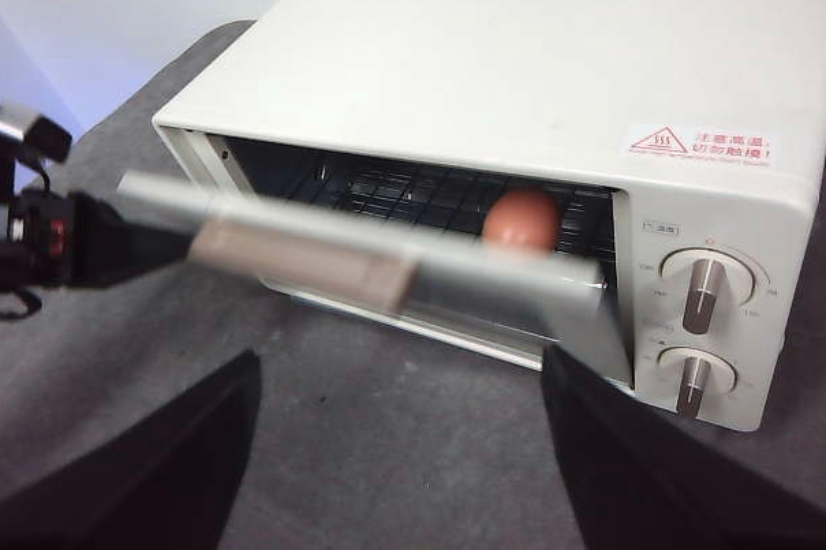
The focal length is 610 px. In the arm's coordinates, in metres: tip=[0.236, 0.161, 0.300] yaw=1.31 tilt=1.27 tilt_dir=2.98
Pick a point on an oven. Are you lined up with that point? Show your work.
Oven: pixel (526, 47)
Spot straight below the gripper: (486, 530)
Gap right in the picture ≈ 0.053 m
Gap up in the picture ≈ 0.240 m
Picture right, in the arm's axes = (cos(yaw), sin(yaw)) = (cos(1.31), sin(1.31)) = (0.258, 0.966)
Picture up, in the arm's axes = (-sin(yaw), cos(yaw)) = (-0.966, 0.258)
Move = gap right · picture right + gap up · picture up = 0.053 · (0.258, 0.966) + 0.240 · (-0.966, 0.258) = (-0.218, 0.113) m
New position = tip + move = (0.236, 0.161) + (-0.218, 0.113) = (0.018, 0.274) m
Distance to move = √((-0.218)² + 0.113²) = 0.246 m
Lined up (within 0.02 m)? 0.246 ≥ 0.02, so no
